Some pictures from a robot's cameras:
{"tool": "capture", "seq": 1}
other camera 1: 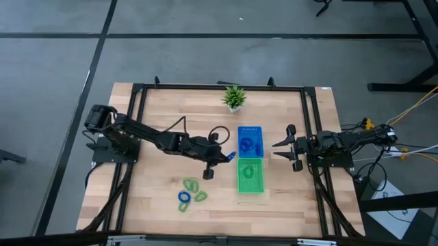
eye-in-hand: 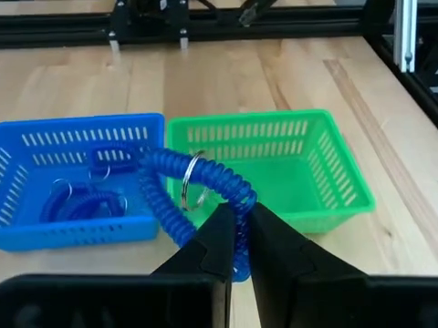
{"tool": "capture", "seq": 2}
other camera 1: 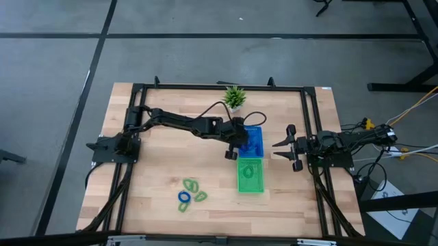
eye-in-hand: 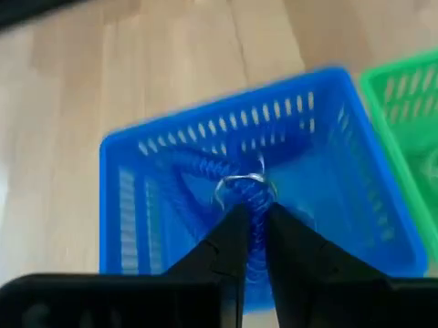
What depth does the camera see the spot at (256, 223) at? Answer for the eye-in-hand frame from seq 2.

Around 9.7 centimetres

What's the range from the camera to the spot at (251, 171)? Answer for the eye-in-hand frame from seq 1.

Around 30.0 centimetres

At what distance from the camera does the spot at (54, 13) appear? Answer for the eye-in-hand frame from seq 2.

Around 35.8 centimetres

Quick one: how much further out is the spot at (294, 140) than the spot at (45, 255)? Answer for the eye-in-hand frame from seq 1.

Around 5.7 centimetres

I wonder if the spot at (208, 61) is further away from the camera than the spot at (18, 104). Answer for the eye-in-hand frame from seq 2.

No

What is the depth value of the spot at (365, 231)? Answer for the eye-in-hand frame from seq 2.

Around 16.2 centimetres

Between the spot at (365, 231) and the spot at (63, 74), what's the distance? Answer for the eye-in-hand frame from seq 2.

Around 31.6 centimetres

